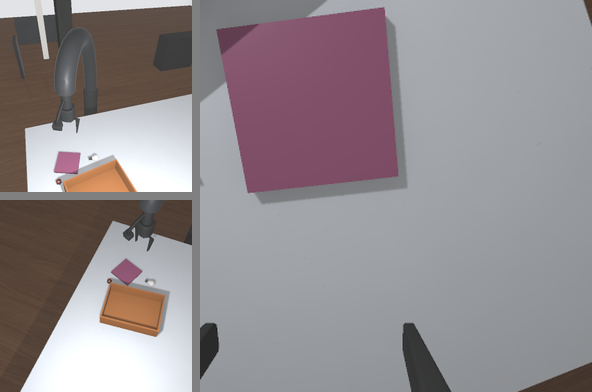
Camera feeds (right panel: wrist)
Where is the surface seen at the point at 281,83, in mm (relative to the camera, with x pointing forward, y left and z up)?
(176, 68, 67)

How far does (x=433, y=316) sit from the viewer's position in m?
0.234

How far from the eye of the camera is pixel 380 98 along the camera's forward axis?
18.6cm

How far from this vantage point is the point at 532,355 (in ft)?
0.827

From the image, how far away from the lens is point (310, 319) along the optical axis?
0.223 metres

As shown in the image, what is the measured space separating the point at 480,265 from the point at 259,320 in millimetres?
165

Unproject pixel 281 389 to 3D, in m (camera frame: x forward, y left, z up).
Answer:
(0.233, 0.089, -0.151)

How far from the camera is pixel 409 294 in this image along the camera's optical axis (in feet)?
0.749

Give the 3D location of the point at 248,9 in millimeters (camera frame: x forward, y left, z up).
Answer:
(173, 87, 111)

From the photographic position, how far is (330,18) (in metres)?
0.173

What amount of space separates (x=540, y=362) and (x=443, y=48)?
238 mm

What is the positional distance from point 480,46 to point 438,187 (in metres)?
0.089

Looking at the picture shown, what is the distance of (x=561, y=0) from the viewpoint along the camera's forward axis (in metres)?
0.198

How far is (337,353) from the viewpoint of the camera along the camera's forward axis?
0.232 m

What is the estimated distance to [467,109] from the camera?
0.204 m
